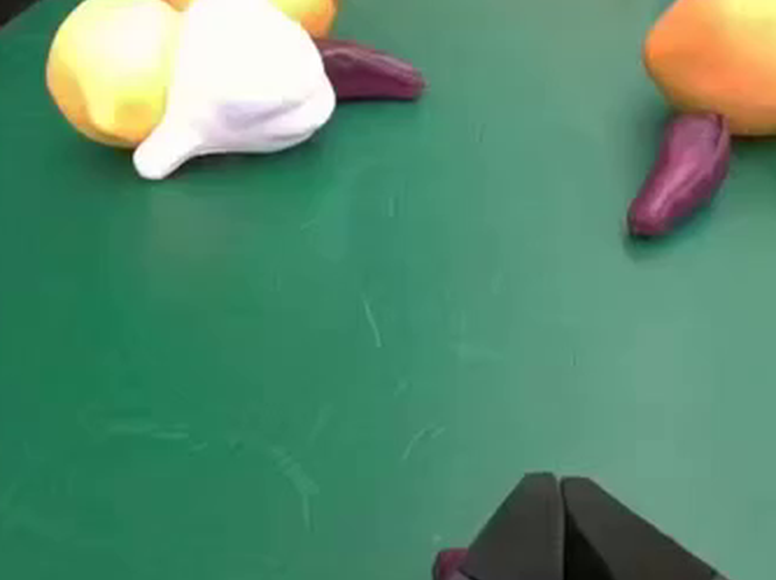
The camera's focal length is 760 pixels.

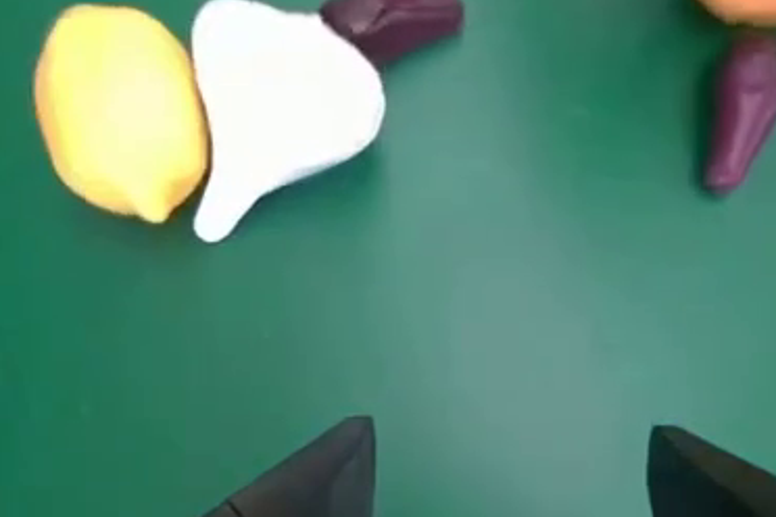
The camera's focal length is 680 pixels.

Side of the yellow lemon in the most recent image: left.
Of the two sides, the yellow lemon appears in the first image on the left.
